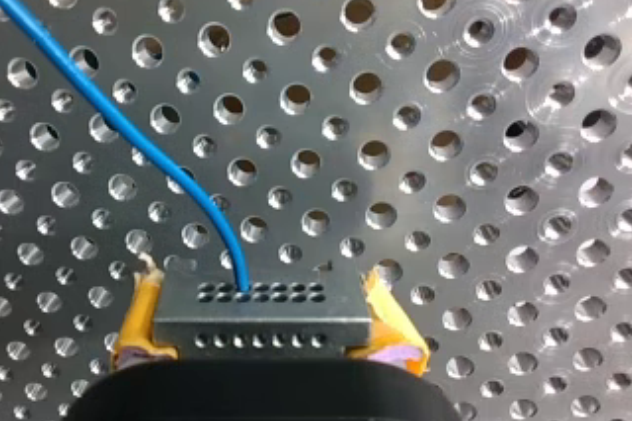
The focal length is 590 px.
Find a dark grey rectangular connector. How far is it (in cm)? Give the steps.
Position in the image: (299, 319)
Endpoints: (157, 314), (368, 314)
Span in pixels = 368 - 157 = 211 px
Real span: about 4.1 cm
Depth = focal length * real span / span in pixels = 590 * 4.1 / 211 = 11.5 cm
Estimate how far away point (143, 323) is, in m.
0.120
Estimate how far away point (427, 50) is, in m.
0.161
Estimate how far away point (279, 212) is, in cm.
18.8
